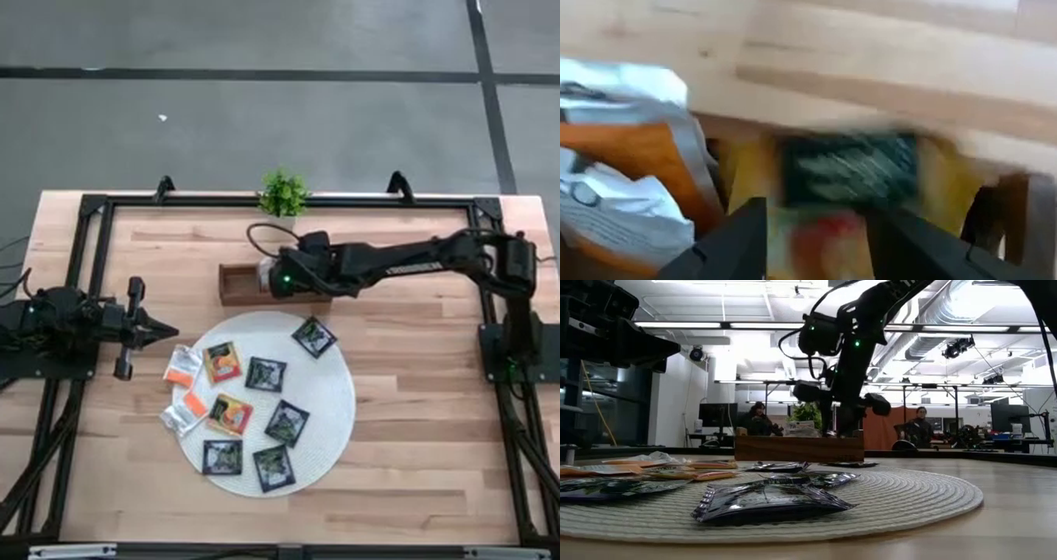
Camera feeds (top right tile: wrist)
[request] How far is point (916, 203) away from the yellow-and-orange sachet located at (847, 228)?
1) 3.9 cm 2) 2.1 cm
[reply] 2
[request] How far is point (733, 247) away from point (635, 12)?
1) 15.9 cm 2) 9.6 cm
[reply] 1
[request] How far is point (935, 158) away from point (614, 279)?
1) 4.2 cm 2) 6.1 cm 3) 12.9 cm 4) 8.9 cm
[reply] 3
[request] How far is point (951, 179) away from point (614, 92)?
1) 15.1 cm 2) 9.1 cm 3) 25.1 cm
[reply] 2
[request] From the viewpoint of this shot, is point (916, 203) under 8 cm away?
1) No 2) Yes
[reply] 1
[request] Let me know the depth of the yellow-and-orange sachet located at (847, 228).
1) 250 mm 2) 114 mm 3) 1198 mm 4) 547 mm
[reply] 2
